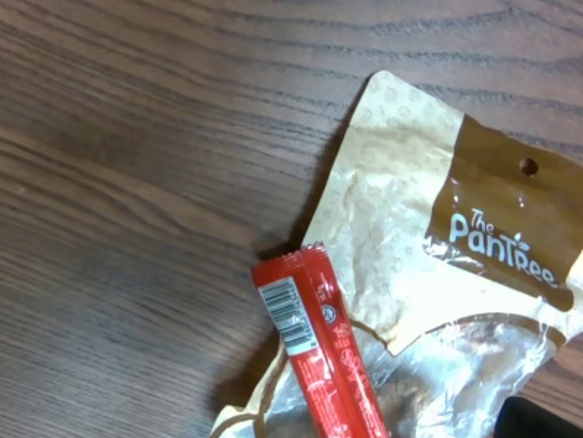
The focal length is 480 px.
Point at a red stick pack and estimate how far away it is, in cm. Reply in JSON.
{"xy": [295, 279], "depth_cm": 20.2}
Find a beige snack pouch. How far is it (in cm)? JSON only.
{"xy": [489, 246], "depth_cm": 19.2}
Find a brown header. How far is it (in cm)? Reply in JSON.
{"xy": [513, 205], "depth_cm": 19.4}
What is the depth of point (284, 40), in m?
0.192
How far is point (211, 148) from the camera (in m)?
0.204
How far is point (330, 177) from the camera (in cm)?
20.0
